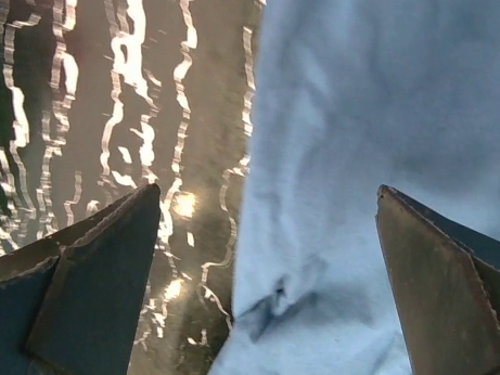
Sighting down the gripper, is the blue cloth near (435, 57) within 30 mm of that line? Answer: nope
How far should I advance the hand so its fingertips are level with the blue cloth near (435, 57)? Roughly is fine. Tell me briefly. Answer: 49 mm along the approach axis.
